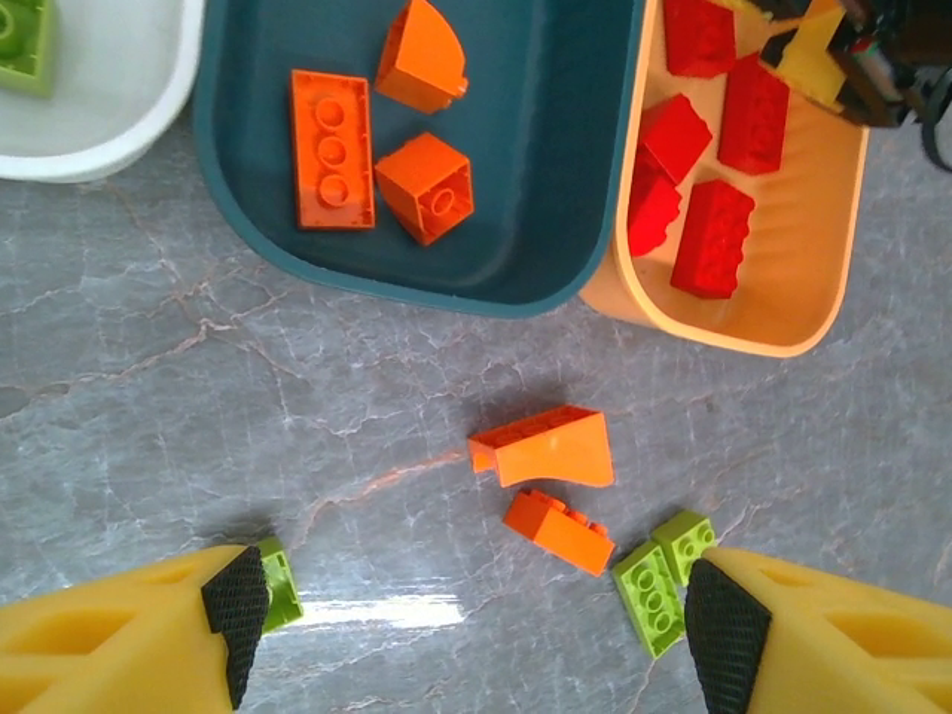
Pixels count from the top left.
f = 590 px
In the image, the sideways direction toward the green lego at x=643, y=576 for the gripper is right.
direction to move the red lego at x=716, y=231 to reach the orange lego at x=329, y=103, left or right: left
